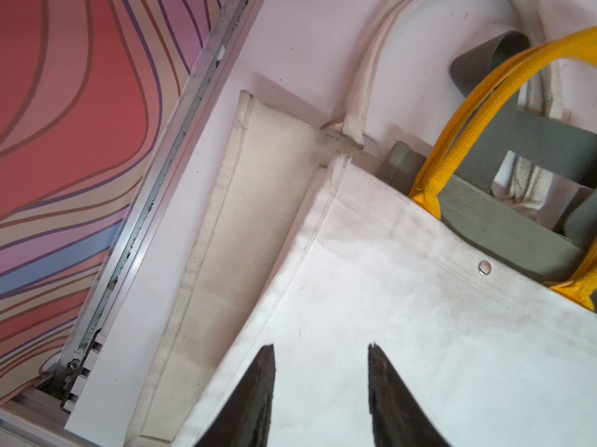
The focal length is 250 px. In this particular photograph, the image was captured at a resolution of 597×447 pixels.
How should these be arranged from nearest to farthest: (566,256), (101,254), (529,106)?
(566,256) < (529,106) < (101,254)

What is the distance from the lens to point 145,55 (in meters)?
0.223

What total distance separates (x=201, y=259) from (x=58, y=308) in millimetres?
170

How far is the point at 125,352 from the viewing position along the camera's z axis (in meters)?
0.260

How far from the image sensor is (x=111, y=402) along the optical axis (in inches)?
10.43

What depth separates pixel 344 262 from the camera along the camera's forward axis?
0.168 m

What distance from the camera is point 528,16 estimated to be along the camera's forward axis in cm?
21.2

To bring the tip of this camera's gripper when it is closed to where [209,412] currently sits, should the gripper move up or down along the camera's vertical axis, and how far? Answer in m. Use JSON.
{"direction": "down", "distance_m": 0.072}

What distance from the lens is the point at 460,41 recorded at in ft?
0.711

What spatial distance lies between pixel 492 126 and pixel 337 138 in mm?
128

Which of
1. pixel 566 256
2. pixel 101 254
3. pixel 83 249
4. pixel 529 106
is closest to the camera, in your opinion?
pixel 566 256

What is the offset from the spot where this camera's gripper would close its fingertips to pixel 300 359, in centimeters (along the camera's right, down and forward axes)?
(-0.6, 4.0, 8.2)

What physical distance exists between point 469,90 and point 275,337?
0.250m

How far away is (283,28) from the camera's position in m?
0.226

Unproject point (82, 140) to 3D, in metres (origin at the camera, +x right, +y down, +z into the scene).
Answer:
(-0.169, -0.062, 0.213)

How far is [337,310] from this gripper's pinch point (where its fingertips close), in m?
0.080

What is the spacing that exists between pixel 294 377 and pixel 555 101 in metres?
0.306

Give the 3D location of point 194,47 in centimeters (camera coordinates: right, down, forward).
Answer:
(-10.6, -17.2, 26.8)

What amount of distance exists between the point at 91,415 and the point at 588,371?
1.463 ft

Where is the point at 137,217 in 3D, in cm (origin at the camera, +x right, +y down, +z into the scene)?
(-17.9, -0.7, 29.9)

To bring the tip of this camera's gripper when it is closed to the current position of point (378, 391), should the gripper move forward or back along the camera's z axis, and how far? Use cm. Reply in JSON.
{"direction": "back", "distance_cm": 2.4}

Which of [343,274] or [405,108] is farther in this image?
[405,108]

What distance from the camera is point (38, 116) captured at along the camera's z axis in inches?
6.98

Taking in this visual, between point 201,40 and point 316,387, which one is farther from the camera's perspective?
point 201,40

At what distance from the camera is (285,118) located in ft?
0.658

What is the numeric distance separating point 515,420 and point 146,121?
0.409 m

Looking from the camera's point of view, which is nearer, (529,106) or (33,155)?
(33,155)
